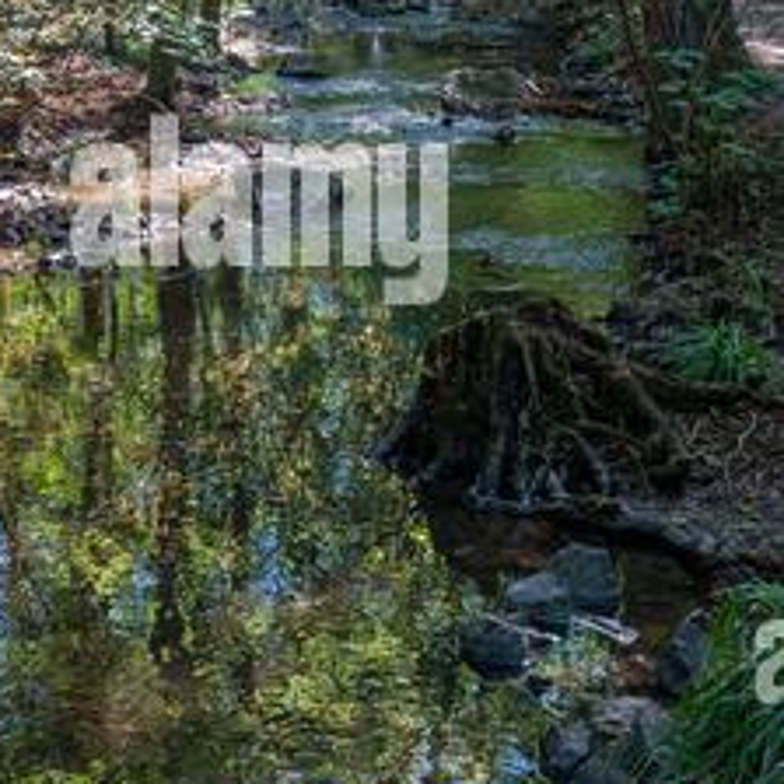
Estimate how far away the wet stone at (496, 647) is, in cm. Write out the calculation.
Opposite edges: (457, 647), (527, 647)
Real size ≈ 26.5 cm
Size in pixels = 527 - 457 = 70 px
Focal length ≈ 1560 px
Depth = focal length · real size / size in pixels = 1560 · 26.5 / 70 = 590.6 cm
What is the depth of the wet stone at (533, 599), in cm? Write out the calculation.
Opposite edges: (502, 603), (570, 603)
Real size ≈ 27.4 cm
Size in pixels = 570 - 502 = 68 px
Depth = focal length · real size / size in pixels = 1560 · 27.4 / 68 = 628.6 cm
